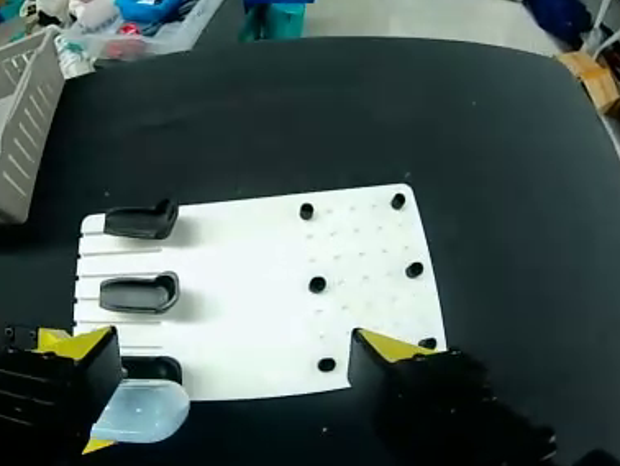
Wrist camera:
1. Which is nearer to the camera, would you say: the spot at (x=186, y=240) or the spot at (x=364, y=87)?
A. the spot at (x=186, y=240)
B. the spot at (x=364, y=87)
A
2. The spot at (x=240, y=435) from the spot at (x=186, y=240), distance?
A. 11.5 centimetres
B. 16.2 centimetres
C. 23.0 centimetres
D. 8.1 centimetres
B
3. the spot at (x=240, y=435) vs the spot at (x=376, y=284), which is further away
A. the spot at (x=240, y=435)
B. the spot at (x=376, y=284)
B
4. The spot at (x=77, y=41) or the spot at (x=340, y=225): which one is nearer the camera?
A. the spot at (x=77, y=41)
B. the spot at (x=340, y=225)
B
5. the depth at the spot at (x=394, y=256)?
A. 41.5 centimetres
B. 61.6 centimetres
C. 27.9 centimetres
C
